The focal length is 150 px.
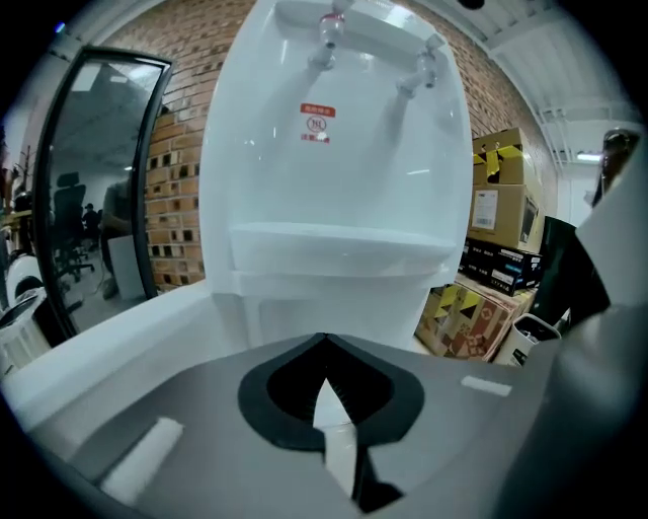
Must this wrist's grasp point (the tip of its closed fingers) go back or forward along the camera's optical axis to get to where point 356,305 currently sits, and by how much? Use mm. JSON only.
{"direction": "forward", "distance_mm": 86}

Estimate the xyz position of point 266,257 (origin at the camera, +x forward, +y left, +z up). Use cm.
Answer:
(11.3, 4.3, 0.0)

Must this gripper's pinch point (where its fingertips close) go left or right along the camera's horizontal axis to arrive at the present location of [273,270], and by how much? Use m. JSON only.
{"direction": "left", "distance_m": 0.046}

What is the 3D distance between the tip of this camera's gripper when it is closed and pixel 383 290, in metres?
0.066

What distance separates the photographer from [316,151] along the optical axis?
0.128m

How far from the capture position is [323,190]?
13.9cm

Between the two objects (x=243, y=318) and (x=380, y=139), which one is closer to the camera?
(x=380, y=139)

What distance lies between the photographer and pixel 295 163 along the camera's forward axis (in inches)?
4.99

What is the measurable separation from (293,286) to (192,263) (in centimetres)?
61.3

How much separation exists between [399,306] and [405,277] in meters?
0.095

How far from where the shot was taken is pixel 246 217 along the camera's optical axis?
115 millimetres

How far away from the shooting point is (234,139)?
0.094m

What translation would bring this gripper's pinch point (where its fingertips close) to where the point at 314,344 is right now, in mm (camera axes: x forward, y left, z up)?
(-22, 13, 0)

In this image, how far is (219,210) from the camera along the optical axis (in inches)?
4.04

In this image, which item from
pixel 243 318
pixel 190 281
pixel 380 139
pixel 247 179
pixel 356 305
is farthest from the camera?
pixel 190 281

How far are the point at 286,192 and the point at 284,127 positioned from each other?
0.064 meters

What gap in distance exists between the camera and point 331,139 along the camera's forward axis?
5.02 inches

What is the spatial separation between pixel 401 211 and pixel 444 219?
65mm

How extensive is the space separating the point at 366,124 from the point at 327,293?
0.585 feet

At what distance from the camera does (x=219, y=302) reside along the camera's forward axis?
12.7 cm

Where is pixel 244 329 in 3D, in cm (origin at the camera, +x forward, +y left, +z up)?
(16.6, 9.6, -8.8)

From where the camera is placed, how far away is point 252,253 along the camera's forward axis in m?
0.112

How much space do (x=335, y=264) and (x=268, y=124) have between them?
0.451 feet

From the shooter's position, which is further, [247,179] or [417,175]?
[417,175]

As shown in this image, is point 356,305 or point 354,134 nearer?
point 354,134

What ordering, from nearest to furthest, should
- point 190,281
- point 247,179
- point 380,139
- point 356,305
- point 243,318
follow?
point 247,179, point 380,139, point 243,318, point 356,305, point 190,281

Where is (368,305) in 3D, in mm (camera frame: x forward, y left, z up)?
(200, -62, -65)
